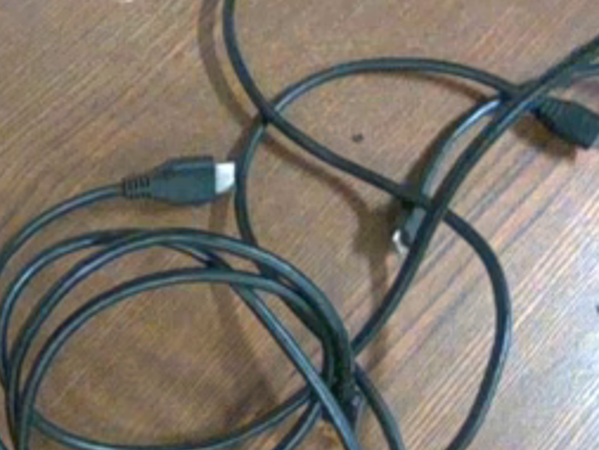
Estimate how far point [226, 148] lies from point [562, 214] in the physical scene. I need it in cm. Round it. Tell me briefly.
Roughly 16 centimeters.
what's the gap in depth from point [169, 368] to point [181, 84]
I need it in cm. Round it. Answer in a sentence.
Depth difference is 5 centimeters.
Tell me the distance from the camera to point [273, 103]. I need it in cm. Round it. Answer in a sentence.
I'd say 38 centimeters.
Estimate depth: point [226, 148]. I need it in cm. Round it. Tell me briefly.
38 centimeters from the camera.
